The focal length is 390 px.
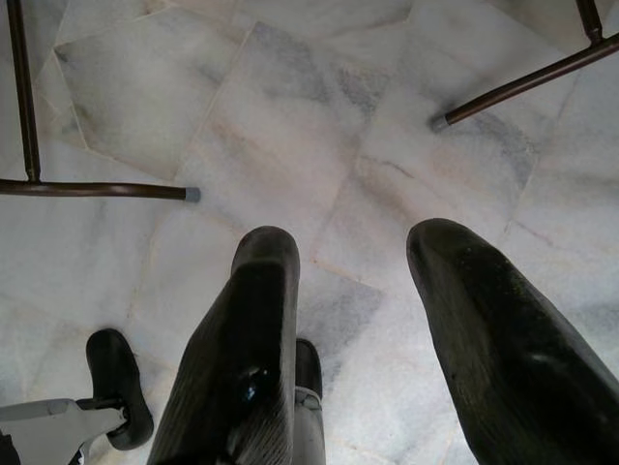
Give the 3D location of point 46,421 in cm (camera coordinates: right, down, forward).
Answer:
(-30.1, 21.7, 44.0)

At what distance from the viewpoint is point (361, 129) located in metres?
0.672

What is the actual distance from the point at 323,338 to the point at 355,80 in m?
0.445

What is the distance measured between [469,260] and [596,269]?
2.367 ft

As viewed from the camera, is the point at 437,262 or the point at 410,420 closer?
the point at 437,262

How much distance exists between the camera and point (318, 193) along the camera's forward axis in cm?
66.4

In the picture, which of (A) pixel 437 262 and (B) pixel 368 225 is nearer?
(A) pixel 437 262

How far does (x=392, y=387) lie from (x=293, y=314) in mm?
617

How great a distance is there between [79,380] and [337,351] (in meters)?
0.434

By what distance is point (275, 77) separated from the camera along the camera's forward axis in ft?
2.259

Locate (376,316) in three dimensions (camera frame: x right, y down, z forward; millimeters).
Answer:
(107, 142, 639)

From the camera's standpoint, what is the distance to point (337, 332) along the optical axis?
0.639 m

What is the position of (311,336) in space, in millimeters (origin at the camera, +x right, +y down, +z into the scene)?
(1, 175, 640)

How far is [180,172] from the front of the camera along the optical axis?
26.70 inches

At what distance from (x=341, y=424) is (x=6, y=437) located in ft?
1.440

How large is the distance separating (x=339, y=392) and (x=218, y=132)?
48.6 cm

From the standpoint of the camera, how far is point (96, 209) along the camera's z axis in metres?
0.677

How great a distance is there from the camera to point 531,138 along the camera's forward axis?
66.2cm

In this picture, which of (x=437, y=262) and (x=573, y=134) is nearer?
(x=437, y=262)

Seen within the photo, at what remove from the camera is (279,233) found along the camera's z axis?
0.100 meters

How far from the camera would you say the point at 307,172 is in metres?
0.668
